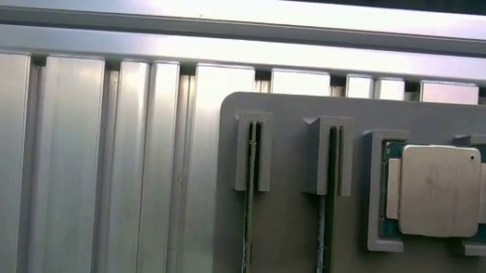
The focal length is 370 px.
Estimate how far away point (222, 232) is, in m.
0.185
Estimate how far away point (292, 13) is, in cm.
19.3
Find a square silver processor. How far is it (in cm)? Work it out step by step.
Pixel: (439, 175)
Opposite edges: (438, 237), (441, 146)
Span in pixels = √((441 - 438)² + (237 - 146)²) = 91 px
Real span ≈ 4.3 cm
Depth = focal length · real span / span in pixels = 370 · 4.3 / 91 = 17.5 cm
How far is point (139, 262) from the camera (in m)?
0.192
